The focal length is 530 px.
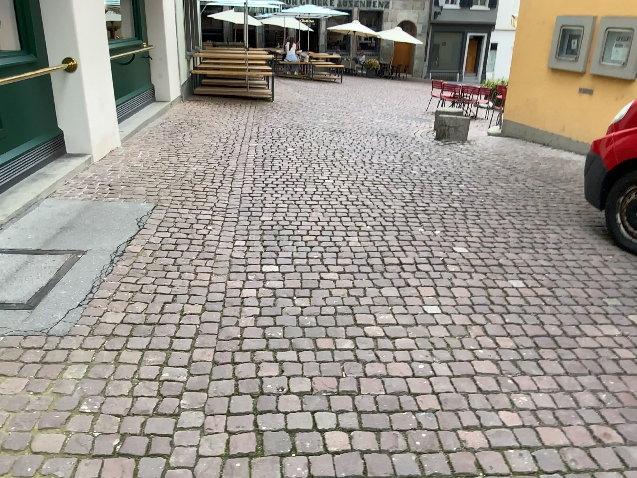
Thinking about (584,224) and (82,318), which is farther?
(584,224)

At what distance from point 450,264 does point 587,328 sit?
969mm

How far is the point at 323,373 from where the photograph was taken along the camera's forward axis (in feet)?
7.98

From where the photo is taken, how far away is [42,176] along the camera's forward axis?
4746 mm

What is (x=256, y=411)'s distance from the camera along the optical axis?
2.18 metres

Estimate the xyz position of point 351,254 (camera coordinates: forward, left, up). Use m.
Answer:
(3.76, -0.27, -0.10)

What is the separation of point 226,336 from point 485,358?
130 cm

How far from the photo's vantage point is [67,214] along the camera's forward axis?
13.4 feet

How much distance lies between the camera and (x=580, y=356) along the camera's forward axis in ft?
8.90

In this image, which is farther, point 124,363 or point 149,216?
point 149,216

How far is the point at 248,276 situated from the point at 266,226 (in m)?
0.89

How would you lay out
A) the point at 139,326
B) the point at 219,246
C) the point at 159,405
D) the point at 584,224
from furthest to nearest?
the point at 584,224 > the point at 219,246 > the point at 139,326 > the point at 159,405

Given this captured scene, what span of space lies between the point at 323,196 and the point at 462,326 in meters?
2.32

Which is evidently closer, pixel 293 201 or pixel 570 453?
pixel 570 453

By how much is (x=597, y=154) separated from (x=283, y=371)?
10.7ft

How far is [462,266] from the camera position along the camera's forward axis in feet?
12.0

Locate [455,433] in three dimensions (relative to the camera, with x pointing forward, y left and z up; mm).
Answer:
(2121, -570, -777)

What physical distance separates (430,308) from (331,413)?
3.63 feet

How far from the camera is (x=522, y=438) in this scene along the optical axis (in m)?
2.12

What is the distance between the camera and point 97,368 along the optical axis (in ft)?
7.76

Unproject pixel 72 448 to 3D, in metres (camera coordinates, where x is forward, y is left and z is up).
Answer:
(1.92, 0.88, -0.76)

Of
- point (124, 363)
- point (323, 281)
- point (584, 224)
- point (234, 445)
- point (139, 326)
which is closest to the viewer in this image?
point (234, 445)

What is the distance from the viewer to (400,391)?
7.68 ft
